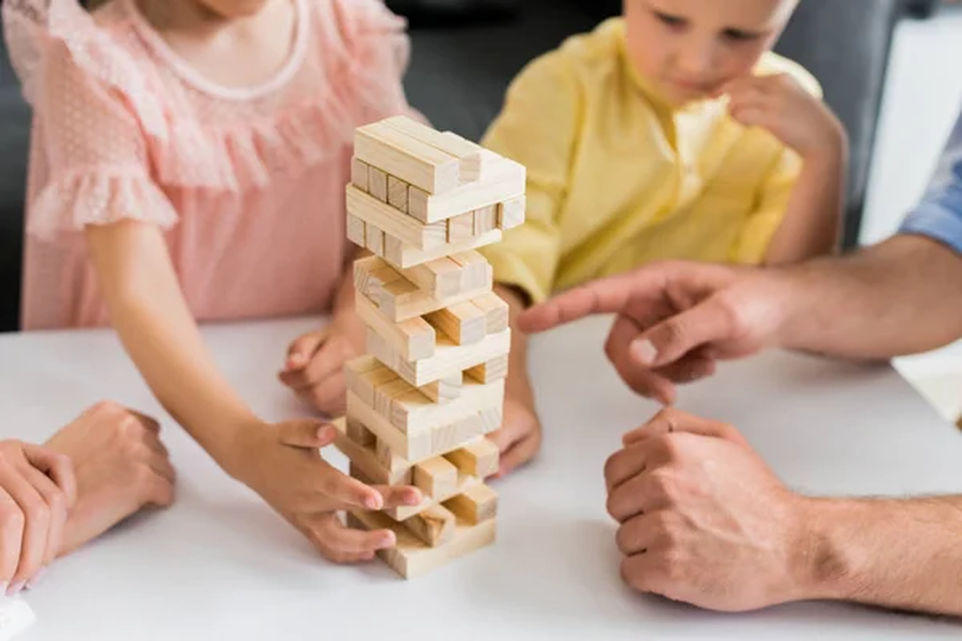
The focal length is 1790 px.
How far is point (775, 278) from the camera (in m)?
1.251
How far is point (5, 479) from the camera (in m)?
1.024
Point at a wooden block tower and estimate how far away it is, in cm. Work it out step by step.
Position in the image: (430, 335)
Opposite edges: (427, 127), (430, 569)
Span in pixels = √((430 - 427)² + (569 - 127)²) = 442 px
Actual span ≈ 24.3 cm
Depth = focal length × actual span / span in pixels = 1790 × 24.3 / 442 = 98.4 cm
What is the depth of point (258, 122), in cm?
130.4
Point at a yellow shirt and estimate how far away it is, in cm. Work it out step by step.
Position in the image: (630, 172)
Opposite edges: (483, 143), (794, 181)
Span in pixels = √((794 - 483)² + (181 - 143)²) = 313 px
Actual span ≈ 23.3 cm
Depth = focal length × actual span / span in pixels = 1790 × 23.3 / 313 = 133.2 cm
